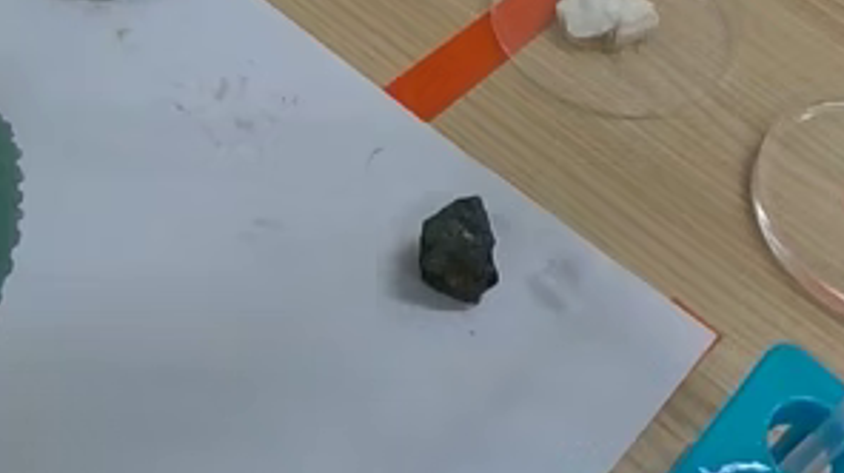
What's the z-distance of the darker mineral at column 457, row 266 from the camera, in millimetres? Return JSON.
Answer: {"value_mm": 318}
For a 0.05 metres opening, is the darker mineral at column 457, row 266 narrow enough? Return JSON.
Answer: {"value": true}
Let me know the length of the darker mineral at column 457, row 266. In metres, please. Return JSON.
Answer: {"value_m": 0.029}
